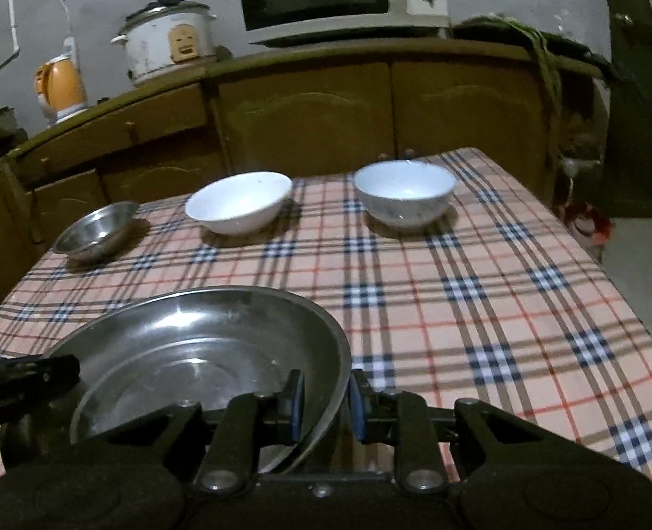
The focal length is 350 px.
what is distance of the spot at pixel [38, 216] to the camera
865 millimeters
between the spot at pixel [389, 317] and the spot at pixel [269, 256] which is further from camera
the spot at pixel [269, 256]
what depth is the spot at pixel [324, 228] at
470 millimeters
Camera-to-spot at pixel [98, 185] range?
803 millimeters
Roughly how far is the spot at pixel [47, 145] from the spot at pixel [38, 216] in the actual scene?
271 millimeters
Compute the depth of the spot at pixel [417, 94] in camera coordinates.
654 millimeters
Let me know the depth of the spot at pixel [47, 145].
730 millimeters
